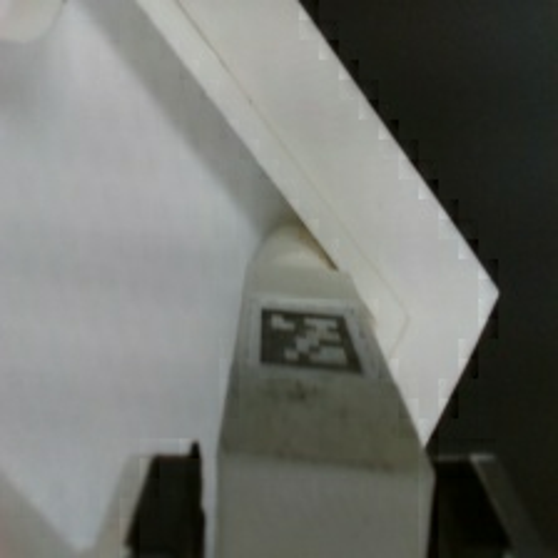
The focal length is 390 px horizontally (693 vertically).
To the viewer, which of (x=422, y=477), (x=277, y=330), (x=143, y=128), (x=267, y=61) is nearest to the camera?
(x=422, y=477)

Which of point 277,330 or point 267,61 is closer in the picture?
point 277,330

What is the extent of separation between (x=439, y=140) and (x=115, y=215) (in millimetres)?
117

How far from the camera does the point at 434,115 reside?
140 mm

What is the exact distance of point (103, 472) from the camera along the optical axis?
15.7cm

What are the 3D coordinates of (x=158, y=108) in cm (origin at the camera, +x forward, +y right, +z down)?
(13.7, -4.3, -3.2)

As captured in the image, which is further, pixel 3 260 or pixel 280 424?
pixel 3 260

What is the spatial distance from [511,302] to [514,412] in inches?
1.02

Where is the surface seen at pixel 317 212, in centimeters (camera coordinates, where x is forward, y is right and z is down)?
(11.7, 1.0, -1.0)

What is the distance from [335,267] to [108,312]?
0.09 metres

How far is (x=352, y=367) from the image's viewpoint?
7.5cm

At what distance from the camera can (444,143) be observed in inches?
5.58

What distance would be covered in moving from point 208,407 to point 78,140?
0.07 meters

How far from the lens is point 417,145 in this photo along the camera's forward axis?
142 mm

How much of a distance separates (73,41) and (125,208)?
0.04 m

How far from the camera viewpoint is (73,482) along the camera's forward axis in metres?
0.16

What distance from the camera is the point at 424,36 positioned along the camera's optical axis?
0.449 ft

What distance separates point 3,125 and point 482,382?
0.604 ft

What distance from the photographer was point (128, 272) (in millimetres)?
145

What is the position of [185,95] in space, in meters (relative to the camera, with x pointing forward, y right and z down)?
(0.136, -0.034, -0.035)

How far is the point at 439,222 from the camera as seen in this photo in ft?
0.39

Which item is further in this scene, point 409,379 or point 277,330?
point 409,379

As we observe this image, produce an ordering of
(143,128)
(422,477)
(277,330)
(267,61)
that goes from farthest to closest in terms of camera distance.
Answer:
(143,128) > (267,61) > (277,330) > (422,477)
